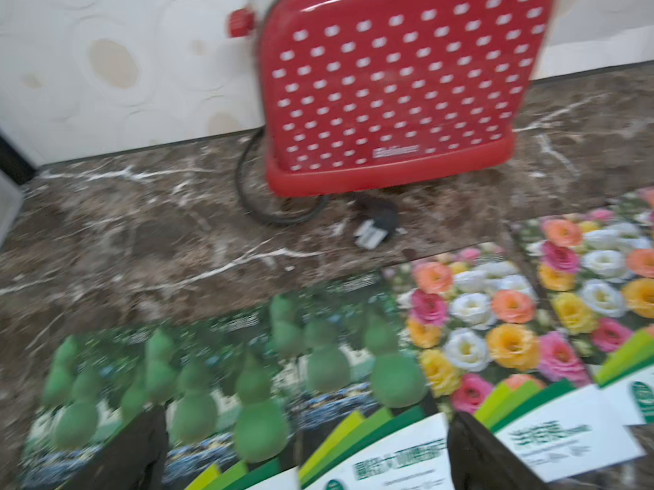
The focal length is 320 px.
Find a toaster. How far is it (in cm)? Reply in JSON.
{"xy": [397, 52], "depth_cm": 25.3}
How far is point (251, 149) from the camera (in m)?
0.433
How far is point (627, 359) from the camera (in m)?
0.243
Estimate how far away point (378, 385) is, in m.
0.252
